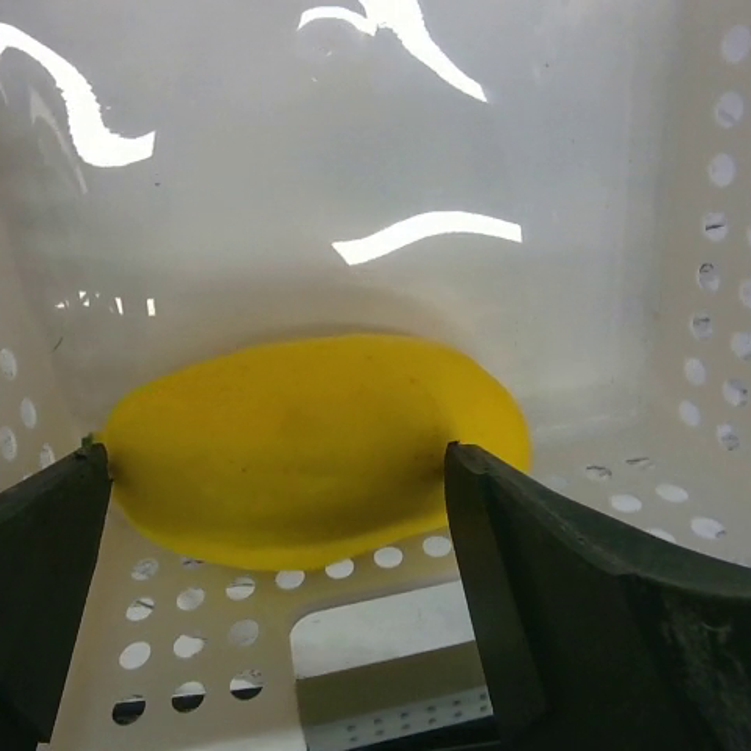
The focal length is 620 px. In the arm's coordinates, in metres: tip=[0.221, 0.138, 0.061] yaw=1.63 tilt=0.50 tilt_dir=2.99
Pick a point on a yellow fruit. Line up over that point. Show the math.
Yellow fruit: at (290, 454)
Where the gripper would land: (279, 460)
Error right in the image: about 0.003 m
Error up in the image: about 0.002 m
Image right, in the arm's axes = (cos(yaw), sin(yaw)) = (cos(1.63), sin(1.63)) = (-0.059, 0.998)
Image up, in the arm's axes = (-sin(yaw), cos(yaw)) = (-0.998, -0.059)
Move = error right * image right + error up * image up = 0.003 * (-0.059, 0.998) + 0.002 * (-0.998, -0.059) = (-0.002, 0.003) m
Goal = tip + move = (0.221, 0.138) + (-0.002, 0.003) = (0.219, 0.141) m
Distance to move = sqrt((-0.002)^2 + 0.003^2) = 0.004 m
Lined up already (within 0.02 m)? 0.004 < 0.02, so yes
